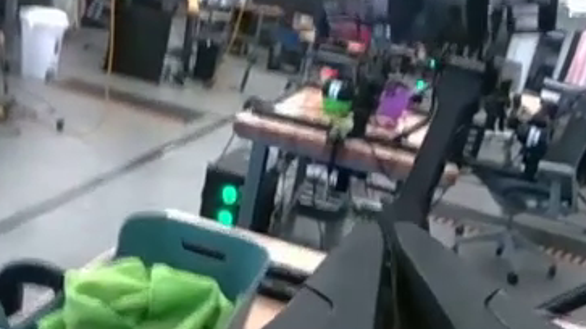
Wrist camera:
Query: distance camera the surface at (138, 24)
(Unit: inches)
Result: ~223.9 inches
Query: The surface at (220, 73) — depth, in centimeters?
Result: ~591.2 centimeters
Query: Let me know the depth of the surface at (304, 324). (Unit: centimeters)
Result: ~6.4 centimeters
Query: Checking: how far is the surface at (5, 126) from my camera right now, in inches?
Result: ~151.2 inches
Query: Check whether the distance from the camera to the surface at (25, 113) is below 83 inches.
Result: No
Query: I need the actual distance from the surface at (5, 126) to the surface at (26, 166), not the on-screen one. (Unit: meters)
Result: ~0.737 meters
